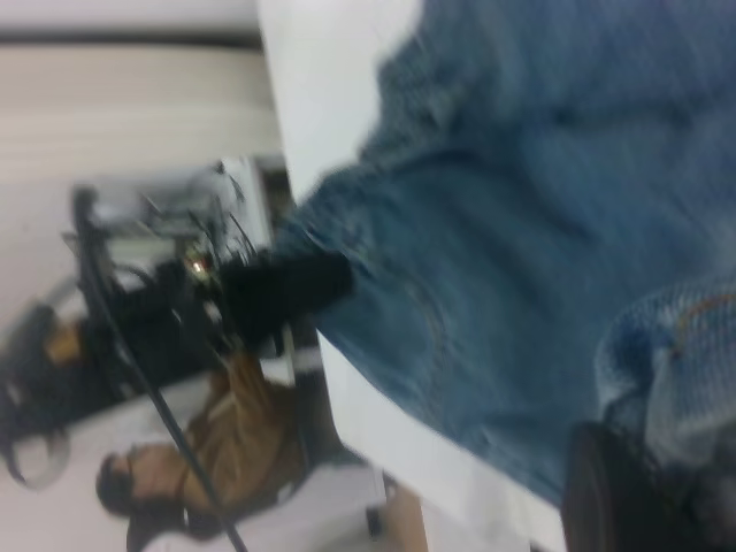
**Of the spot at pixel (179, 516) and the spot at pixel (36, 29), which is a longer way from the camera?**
The spot at pixel (179, 516) is further away.

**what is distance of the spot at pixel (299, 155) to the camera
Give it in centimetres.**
It's 87.0 cm away.

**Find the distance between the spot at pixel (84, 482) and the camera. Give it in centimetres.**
The camera is 228.4 cm from the spot at pixel (84, 482).

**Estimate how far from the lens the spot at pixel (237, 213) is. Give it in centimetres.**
188.3 cm from the camera.

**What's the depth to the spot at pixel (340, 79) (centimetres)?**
It's 69.3 cm away.

